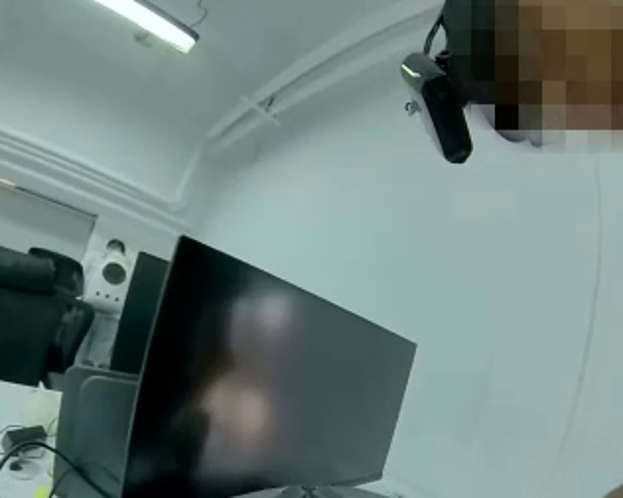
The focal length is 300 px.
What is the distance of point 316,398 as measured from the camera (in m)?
0.442

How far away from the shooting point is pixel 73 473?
0.270m

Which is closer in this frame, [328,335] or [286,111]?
[328,335]

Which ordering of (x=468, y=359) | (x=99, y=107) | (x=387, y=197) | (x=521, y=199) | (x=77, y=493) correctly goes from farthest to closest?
(x=99, y=107), (x=387, y=197), (x=521, y=199), (x=468, y=359), (x=77, y=493)

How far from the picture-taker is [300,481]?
0.407 metres

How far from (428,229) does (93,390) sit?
1.266 metres

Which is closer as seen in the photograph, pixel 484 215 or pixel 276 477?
pixel 276 477

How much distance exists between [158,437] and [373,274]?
3.870 feet

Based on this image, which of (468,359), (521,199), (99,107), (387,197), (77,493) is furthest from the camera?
(99,107)

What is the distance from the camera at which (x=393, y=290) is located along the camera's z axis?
4.063 ft

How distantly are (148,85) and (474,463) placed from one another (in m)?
3.535

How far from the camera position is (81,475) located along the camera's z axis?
272 millimetres

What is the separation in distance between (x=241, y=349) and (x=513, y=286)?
3.119 feet

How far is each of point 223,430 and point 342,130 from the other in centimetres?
203.3

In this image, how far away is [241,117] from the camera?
8.566ft

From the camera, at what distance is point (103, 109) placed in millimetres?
2383

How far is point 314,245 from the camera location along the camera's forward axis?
5.654 ft

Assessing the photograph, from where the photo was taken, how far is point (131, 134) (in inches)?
100.47

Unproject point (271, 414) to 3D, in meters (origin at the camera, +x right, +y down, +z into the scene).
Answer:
(-0.059, 0.237, 0.380)

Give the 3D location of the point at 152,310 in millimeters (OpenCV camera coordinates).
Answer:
(-285, 97, 488)

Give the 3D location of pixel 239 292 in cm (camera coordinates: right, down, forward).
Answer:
(-9.1, 5.3, 37.0)

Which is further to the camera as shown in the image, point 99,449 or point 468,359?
point 468,359

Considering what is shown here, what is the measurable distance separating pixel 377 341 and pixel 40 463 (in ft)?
2.352
